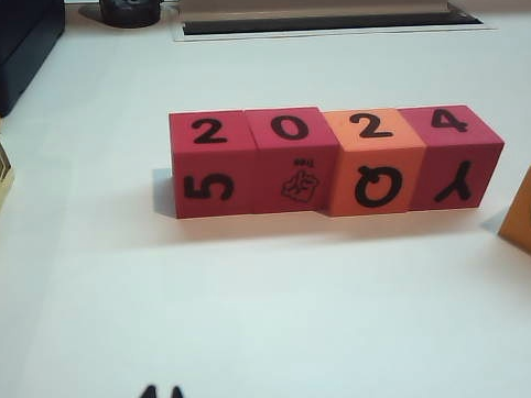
Query: The orange block seen at (381, 154) is where the yellow block seen at (528, 225) has to end up. Which way does it move, left or right?
Result: left
Query: To get to the orange block seen at (381, 154) in this view, which way must the pinkish-red block seen at (464, 148) slide, left or right?
Result: left
Query: I need the image direction: is the yellow block seen at (528, 225) up or down from the pinkish-red block seen at (464, 148) in this shot?
Result: down
